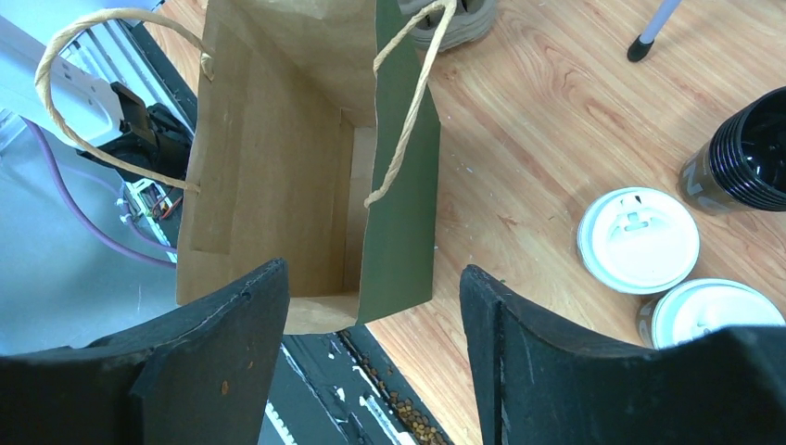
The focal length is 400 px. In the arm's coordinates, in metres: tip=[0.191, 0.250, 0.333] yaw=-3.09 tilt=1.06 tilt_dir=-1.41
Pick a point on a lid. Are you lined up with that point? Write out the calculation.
Lid: pixel (637, 235)
Spot straight below the gripper: (444, 283)
Offset right in the image ≈ 0.169 m
Offset up in the image ≈ 0.035 m
Image right, in the arm's axes = (cos(yaw), sin(yaw)) = (cos(-3.09), sin(-3.09)) = (-0.999, -0.052)
Image up, in the arm's axes = (-sin(yaw), cos(yaw)) = (0.052, -0.999)
Move = offset right × image right + offset up × image up = 0.169 × (-0.999, -0.052) + 0.035 × (0.052, -0.999) = (-0.167, -0.044) m
Goal = tip + move = (0.191, 0.250) + (-0.167, -0.044) = (0.024, 0.206) m
Distance to move = √((-0.167)² + (-0.044)²) = 0.173 m
Lined up (within 0.02 m)? 0.173 ≥ 0.02, so no
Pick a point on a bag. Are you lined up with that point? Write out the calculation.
Bag: pixel (307, 122)
Spot straight below the gripper: (444, 283)
Offset right in the image ≈ -0.113 m
Offset up in the image ≈ 0.150 m
Image right, in the arm's axes = (cos(yaw), sin(yaw)) = (cos(-3.09), sin(-3.09)) = (-0.999, -0.052)
Image up, in the arm's axes = (-sin(yaw), cos(yaw)) = (0.052, -0.999)
Move = offset right × image right + offset up × image up = -0.113 × (-0.999, -0.052) + 0.150 × (0.052, -0.999) = (0.121, -0.144) m
Goal = tip + move = (0.191, 0.250) + (0.121, -0.144) = (0.312, 0.106) m
Distance to move = √(0.121² + (-0.144)²) = 0.188 m
Lined up (within 0.02 m)? 0.188 ≥ 0.02, so no
